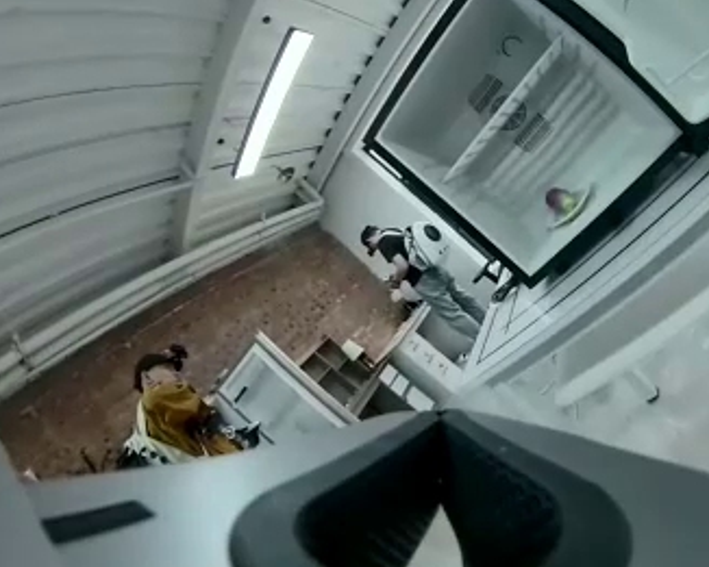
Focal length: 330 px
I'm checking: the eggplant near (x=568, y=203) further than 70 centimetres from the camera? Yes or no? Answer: no
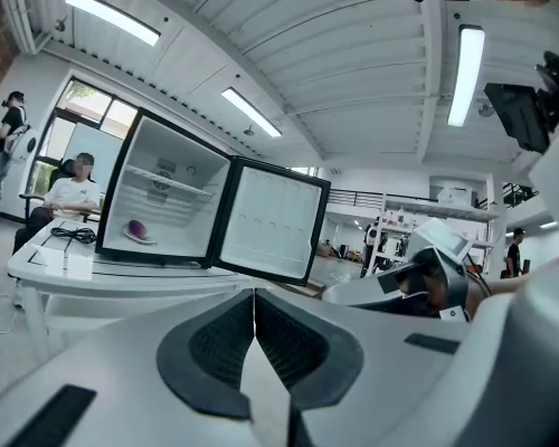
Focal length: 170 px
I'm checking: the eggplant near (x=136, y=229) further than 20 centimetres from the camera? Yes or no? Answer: yes
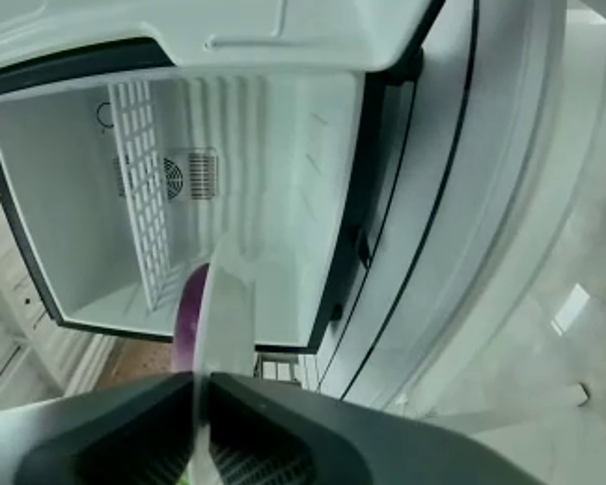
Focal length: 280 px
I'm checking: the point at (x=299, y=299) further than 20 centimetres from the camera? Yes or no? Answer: yes
